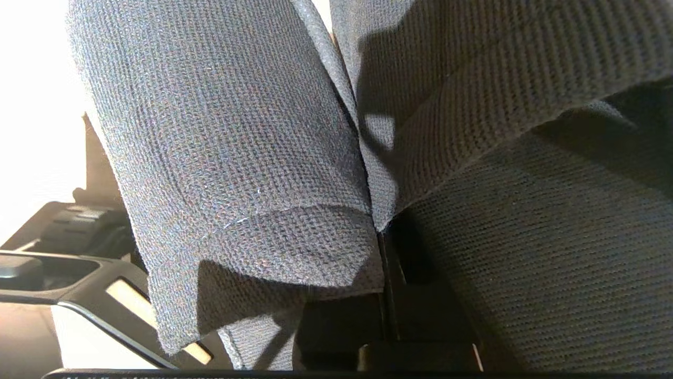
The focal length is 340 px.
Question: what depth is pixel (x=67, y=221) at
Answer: ~40.8cm.

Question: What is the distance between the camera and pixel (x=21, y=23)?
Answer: ~43.6cm.

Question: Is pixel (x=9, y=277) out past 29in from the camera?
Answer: No.

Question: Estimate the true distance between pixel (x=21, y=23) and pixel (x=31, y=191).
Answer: ~23.2cm.

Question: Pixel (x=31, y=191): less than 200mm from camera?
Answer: No.

